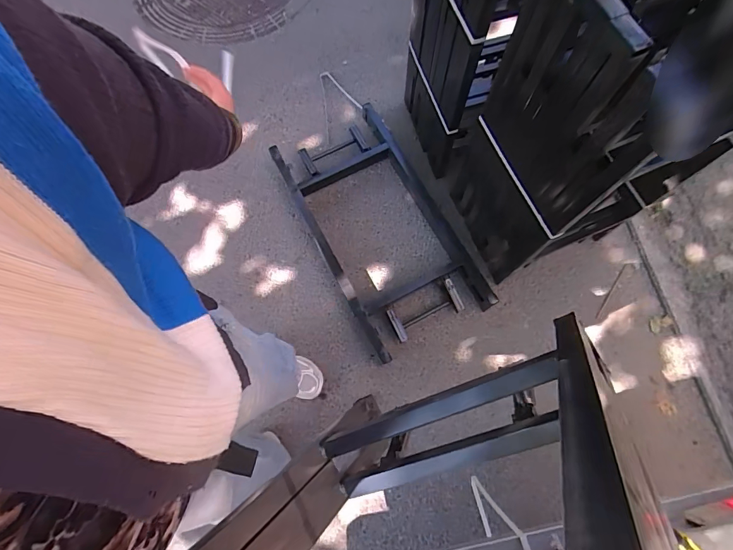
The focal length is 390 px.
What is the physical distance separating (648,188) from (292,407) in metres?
1.202

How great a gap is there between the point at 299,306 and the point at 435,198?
66.0cm

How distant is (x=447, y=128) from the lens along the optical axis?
48.10 inches

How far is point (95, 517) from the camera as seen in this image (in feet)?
0.601

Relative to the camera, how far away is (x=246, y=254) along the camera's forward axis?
4.592ft

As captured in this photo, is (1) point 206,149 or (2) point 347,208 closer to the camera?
(1) point 206,149

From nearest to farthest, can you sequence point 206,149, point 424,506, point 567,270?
point 206,149 → point 424,506 → point 567,270

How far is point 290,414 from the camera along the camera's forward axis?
1241 millimetres

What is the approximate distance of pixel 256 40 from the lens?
173.8 cm

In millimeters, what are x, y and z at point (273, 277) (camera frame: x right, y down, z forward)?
(-324, 8, 1379)

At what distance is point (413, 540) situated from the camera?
1142mm

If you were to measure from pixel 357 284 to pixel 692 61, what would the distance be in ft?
3.289

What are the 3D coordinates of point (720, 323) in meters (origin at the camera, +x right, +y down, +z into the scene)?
(1.093, 0.149, 1.217)

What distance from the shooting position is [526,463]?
1171 millimetres

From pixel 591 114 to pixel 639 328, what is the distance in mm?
889

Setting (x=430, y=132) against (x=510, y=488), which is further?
(x=430, y=132)

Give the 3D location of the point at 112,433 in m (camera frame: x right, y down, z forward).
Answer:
(-0.117, 0.073, 0.182)

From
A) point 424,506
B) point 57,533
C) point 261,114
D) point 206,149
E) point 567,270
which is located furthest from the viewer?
point 261,114

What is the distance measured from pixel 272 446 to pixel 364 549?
41.0 cm

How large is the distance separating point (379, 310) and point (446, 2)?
33.40 inches

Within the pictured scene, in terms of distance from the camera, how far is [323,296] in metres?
1.355

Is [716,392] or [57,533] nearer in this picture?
[57,533]

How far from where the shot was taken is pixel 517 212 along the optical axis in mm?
1203
